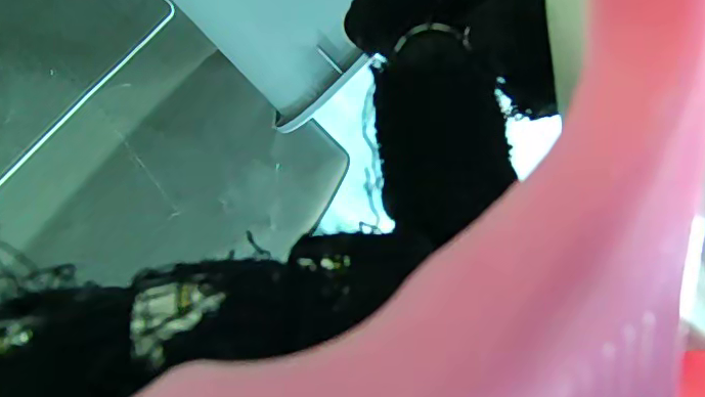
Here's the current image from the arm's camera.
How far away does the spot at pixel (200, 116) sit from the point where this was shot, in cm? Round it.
49 cm from the camera.

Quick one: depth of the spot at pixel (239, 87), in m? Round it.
0.52 m or so.

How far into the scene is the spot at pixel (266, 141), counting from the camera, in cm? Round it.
That's 52 cm.

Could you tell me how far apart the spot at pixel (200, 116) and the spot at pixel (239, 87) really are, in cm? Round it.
About 5 cm apart.

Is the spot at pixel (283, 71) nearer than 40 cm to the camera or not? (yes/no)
Yes

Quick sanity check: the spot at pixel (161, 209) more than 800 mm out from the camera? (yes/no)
No

